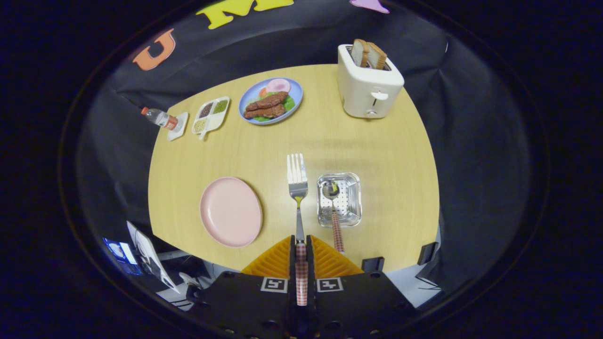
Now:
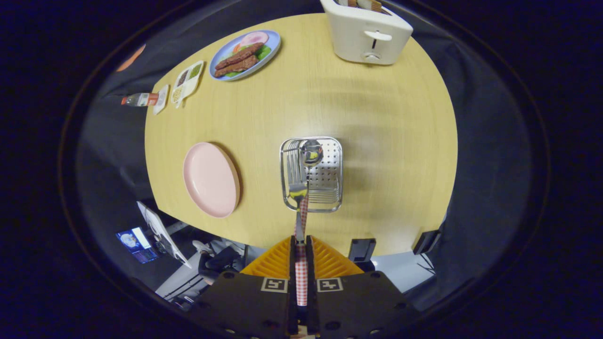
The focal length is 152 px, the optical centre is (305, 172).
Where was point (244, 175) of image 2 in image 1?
[267, 210]
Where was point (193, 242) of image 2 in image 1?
[180, 273]
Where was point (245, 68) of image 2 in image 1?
[275, 116]
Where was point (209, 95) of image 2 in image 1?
[235, 135]
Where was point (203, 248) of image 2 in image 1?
[191, 280]
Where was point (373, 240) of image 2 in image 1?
[381, 258]
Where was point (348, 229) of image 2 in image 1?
[359, 250]
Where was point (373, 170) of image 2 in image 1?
[375, 201]
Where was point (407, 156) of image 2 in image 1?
[399, 188]
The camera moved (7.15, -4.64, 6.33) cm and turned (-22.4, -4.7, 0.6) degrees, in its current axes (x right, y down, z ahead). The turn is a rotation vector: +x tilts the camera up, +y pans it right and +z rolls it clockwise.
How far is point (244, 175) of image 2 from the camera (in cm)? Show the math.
Same point in image 1: (267, 210)
Lens distortion: too large to triangulate
Depth ≈ 32.2 cm
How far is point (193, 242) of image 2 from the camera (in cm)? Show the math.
Same point in image 1: (180, 273)
Lens distortion: too large to triangulate
Depth ≈ 108.7 cm
